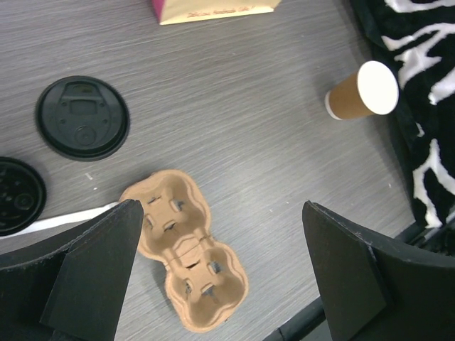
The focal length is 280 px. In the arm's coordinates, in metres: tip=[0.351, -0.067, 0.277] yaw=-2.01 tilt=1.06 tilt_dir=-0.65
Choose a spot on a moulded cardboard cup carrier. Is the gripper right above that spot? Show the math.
Moulded cardboard cup carrier: pixel (206, 285)
Spot straight below the gripper: (158, 209)
Offset right in the picture ≈ 0.072 m
Offset up in the picture ≈ -0.110 m
Picture right, in the arm's axes = (cos(yaw), sin(yaw)) = (cos(-2.01), sin(-2.01)) = (-0.425, -0.905)
Picture up, in the arm's axes = (-sin(yaw), cos(yaw)) = (0.905, -0.425)
Move = offset right × picture right + offset up × picture up = 0.072 × (-0.425, -0.905) + (-0.110) × (0.905, -0.425) = (-0.130, -0.018) m
Goal = tip + move = (0.351, -0.067) + (-0.130, -0.018) = (0.221, -0.085) m
Distance to move = √((-0.130)² + (-0.018)²) = 0.131 m
Lined up (within 0.02 m)? 0.131 ≥ 0.02, so no
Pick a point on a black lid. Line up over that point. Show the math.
Black lid: pixel (82, 116)
Spot straight below the gripper: (158, 209)
Offset right in the picture ≈ -0.090 m
Offset up in the picture ≈ 0.089 m
Picture right, in the arm's axes = (cos(yaw), sin(yaw)) = (cos(-2.01), sin(-2.01)) = (-0.425, -0.905)
Picture up, in the arm's axes = (-sin(yaw), cos(yaw)) = (0.905, -0.425)
Move = offset right × picture right + offset up × picture up = -0.090 × (-0.425, -0.905) + 0.089 × (0.905, -0.425) = (0.119, 0.044) m
Goal = tip + move = (0.351, -0.067) + (0.119, 0.044) = (0.470, -0.023) m
Distance to move = √(0.119² + 0.044²) = 0.127 m
Lined up already (within 0.02 m)? 0.127 ≥ 0.02, so no
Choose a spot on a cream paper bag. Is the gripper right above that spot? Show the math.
Cream paper bag: pixel (171, 11)
Spot straight below the gripper: (158, 209)
Offset right in the picture ≈ 0.004 m
Offset up in the picture ≈ 0.285 m
Picture right, in the arm's axes = (cos(yaw), sin(yaw)) = (cos(-2.01), sin(-2.01)) = (-0.425, -0.905)
Picture up, in the arm's axes = (-sin(yaw), cos(yaw)) = (0.905, -0.425)
Move = offset right × picture right + offset up × picture up = 0.004 × (-0.425, -0.905) + 0.285 × (0.905, -0.425) = (0.256, -0.125) m
Goal = tip + move = (0.351, -0.067) + (0.256, -0.125) = (0.607, -0.192) m
Distance to move = √(0.256² + (-0.125)²) = 0.285 m
Lined up (within 0.02 m)? 0.285 ≥ 0.02, so no
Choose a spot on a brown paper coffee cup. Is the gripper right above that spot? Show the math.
Brown paper coffee cup: pixel (368, 92)
Spot straight below the gripper: (158, 209)
Offset right in the picture ≈ 0.310 m
Offset up in the picture ≈ 0.184 m
Picture right, in the arm's axes = (cos(yaw), sin(yaw)) = (cos(-2.01), sin(-2.01)) = (-0.425, -0.905)
Picture up, in the arm's axes = (-sin(yaw), cos(yaw)) = (0.905, -0.425)
Move = offset right × picture right + offset up × picture up = 0.310 × (-0.425, -0.905) + 0.184 × (0.905, -0.425) = (0.035, -0.359) m
Goal = tip + move = (0.351, -0.067) + (0.035, -0.359) = (0.386, -0.426) m
Distance to move = √(0.035² + (-0.359)²) = 0.361 m
Lined up (within 0.02 m)? 0.361 ≥ 0.02, so no
